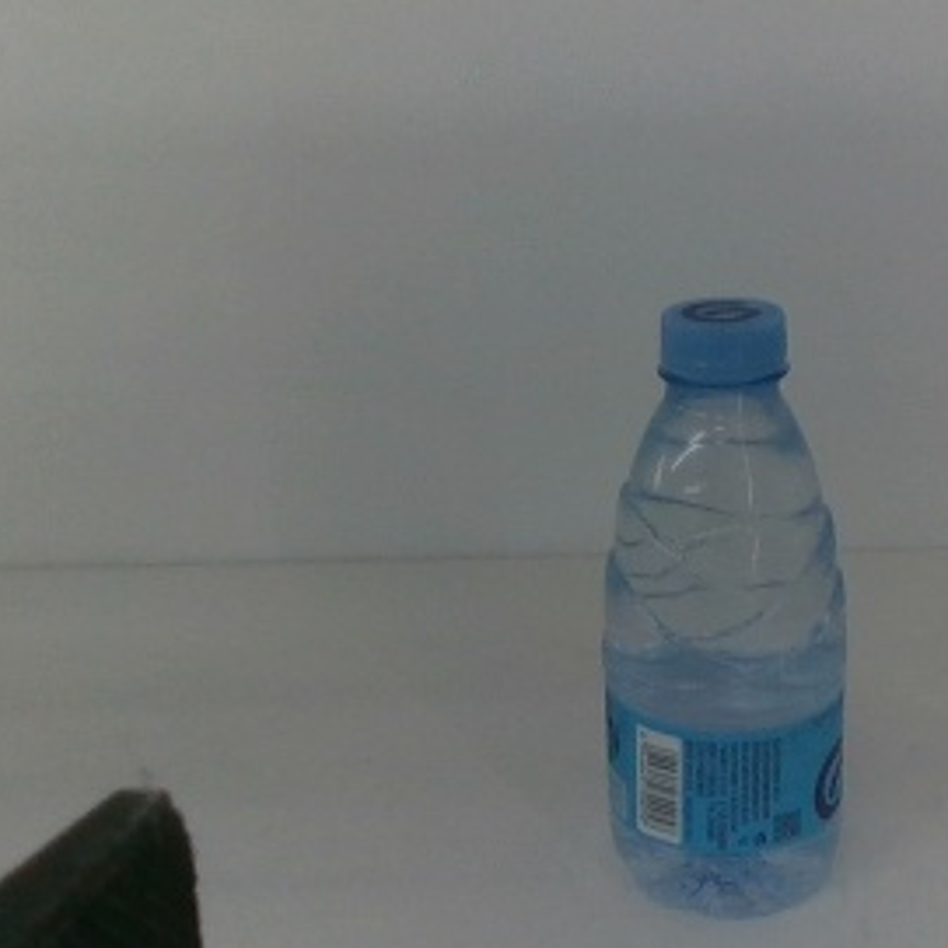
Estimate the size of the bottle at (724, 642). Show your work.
Physical size ≈ 16.3 cm
Edge pixels: (724, 299), (724, 914)
Size in the image = 914 − 299 = 615 px
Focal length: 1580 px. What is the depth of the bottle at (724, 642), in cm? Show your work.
Depth = focal length × physical size / size in the image = 1580 × 16.3 / 615 = 41.9 cm
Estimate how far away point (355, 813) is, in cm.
47.7
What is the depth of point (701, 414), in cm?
38.9
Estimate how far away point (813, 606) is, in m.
0.40
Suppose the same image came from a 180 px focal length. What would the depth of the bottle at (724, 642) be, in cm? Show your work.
Depth = focal length × physical size / size in the image = 180 × 16.3 / 615 = 4.8 cm
